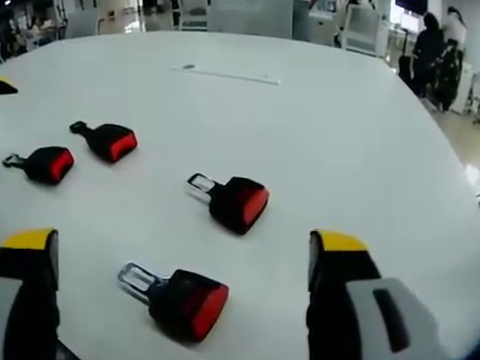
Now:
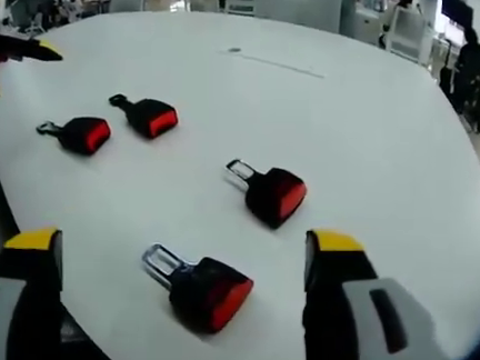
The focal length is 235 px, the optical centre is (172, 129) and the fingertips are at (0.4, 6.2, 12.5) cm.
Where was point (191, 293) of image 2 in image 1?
[169, 305]
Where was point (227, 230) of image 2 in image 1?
[194, 241]
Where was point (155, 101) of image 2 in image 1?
[114, 126]
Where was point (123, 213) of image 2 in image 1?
[94, 237]
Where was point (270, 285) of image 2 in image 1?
[245, 288]
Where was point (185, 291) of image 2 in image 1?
[163, 304]
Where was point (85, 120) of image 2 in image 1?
[48, 150]
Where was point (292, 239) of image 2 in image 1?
[260, 243]
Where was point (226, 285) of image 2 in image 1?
[201, 293]
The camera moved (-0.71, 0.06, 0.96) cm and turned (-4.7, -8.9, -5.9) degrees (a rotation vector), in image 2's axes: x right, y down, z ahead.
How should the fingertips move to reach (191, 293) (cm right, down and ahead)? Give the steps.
Same point in image 1: (169, 305)
Lens distortion: too large to triangulate
Depth ≈ 13.3 cm
Right of the camera ≈ 1.3 cm
Down from the camera ≈ 11.4 cm
Offset = (right, down, depth) - fingertips = (1.3, 11.4, 13.3) - (0.4, 6.2, 12.5) = (0.9, 5.2, 0.8) cm
Between the fingers? no
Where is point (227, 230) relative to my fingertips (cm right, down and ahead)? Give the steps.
Same point in image 1: (194, 241)
Lens distortion: too large to triangulate
Depth ≈ 19.8 cm
Right of the camera ≈ 5.0 cm
Down from the camera ≈ 9.4 cm
Offset = (right, down, depth) - fingertips = (5.0, 9.4, 19.8) - (0.4, 6.2, 12.5) = (4.6, 3.2, 7.3) cm
Between the fingers? no
